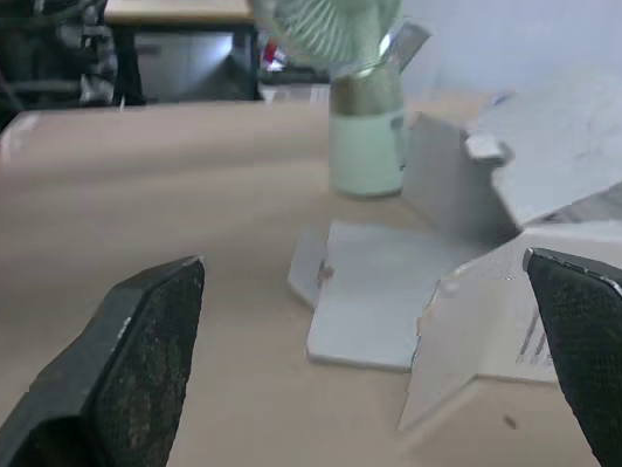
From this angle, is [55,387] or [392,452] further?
[392,452]

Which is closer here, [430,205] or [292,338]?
[292,338]

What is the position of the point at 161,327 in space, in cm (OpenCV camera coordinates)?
(-2.4, 1.5, 7.7)

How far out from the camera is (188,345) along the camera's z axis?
0.09 m

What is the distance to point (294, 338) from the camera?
9.86 inches

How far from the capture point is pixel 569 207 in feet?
0.58

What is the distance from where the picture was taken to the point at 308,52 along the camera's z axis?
31.0cm

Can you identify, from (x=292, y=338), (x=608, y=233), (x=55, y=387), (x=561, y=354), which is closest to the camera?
(x=55, y=387)

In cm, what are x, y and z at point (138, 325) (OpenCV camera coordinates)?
(-2.5, 1.4, 6.9)

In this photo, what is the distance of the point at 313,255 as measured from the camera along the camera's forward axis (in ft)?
1.05

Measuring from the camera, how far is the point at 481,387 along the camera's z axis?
0.23 meters

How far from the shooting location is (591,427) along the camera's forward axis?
7.6 centimetres

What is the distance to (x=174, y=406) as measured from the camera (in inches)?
3.19

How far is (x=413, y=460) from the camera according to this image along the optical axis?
193 millimetres

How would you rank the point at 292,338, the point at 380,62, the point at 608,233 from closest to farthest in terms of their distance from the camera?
the point at 608,233 < the point at 292,338 < the point at 380,62

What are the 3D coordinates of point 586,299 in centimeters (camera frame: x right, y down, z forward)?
(4.7, 1.1, 7.7)

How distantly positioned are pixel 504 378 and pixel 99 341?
20.3cm

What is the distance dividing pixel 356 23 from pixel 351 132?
0.08 meters

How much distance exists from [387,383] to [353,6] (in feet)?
0.80

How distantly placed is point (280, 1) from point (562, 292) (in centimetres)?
25.4

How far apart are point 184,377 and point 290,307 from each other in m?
0.19

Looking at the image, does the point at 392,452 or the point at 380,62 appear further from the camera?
the point at 380,62

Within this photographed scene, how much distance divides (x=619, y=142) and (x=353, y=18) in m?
0.19
